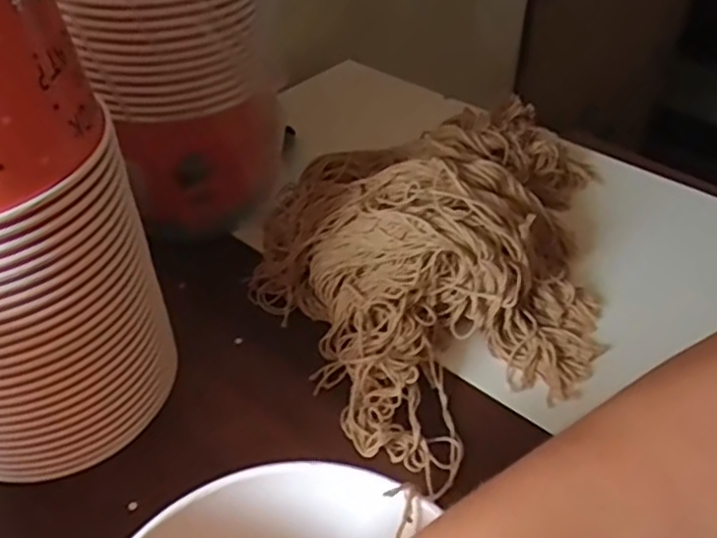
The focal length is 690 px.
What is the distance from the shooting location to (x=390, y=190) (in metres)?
0.530

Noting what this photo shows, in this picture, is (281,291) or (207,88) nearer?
(207,88)

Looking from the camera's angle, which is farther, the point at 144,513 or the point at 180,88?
the point at 180,88

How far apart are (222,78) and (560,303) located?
1.011 feet

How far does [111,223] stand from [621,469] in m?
0.322

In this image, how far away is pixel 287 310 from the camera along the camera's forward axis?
0.540 metres

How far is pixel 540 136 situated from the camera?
66.5 centimetres

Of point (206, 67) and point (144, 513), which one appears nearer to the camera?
point (144, 513)

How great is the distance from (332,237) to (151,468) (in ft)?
0.672

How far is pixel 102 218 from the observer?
40.3cm

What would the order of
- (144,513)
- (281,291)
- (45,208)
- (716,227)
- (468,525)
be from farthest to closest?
(716,227) > (281,291) > (144,513) > (45,208) > (468,525)

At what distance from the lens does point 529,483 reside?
0.215 m

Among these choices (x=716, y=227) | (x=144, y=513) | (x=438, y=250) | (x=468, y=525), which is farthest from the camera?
(x=716, y=227)

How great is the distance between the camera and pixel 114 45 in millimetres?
467

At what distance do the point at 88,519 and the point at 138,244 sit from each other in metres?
0.176

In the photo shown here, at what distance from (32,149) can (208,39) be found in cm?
18.8

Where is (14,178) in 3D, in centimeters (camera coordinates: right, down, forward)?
(-16.3, -4.3, 32.5)

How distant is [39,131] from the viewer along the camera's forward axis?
0.326 meters

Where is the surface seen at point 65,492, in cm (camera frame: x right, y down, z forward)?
(-18.6, 14.2, 43.6)

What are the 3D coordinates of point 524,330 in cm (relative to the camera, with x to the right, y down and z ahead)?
(12.5, 4.7, 51.9)

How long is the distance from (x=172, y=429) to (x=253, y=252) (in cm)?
18.6

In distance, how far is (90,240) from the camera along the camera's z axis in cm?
39.2

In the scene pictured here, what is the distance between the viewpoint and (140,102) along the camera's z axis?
19.73 inches
